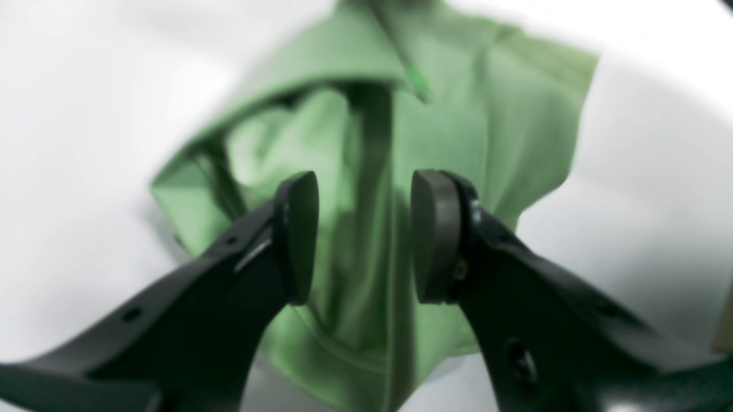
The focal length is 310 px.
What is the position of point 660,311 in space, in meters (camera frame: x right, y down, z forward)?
(0.182, 0.065, 0.194)

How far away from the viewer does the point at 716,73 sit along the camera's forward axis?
0.726 feet

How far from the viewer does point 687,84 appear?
0.721 ft

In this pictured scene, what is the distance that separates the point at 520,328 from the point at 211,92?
0.729 feet

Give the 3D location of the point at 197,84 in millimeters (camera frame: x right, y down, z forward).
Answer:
(-117, -83, 206)

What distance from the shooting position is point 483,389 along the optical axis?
0.192 m

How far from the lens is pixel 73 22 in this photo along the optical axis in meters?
0.208

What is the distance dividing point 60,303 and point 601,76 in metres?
0.388

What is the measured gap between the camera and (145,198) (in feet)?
0.643

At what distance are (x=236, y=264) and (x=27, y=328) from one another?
0.222 meters

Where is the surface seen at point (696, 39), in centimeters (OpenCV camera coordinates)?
(24.0, -12.6, 22.4)

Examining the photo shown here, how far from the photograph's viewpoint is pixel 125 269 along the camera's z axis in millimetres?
191

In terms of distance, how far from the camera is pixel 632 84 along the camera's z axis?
0.717ft

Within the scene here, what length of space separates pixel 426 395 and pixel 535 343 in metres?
0.155

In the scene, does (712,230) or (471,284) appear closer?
(471,284)

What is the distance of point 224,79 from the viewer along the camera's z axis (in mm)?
208

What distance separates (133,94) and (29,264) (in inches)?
4.95

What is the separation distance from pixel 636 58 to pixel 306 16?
0.239 m

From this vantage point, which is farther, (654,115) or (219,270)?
(654,115)

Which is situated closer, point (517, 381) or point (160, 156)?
point (517, 381)

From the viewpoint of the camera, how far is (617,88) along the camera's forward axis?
0.714ft
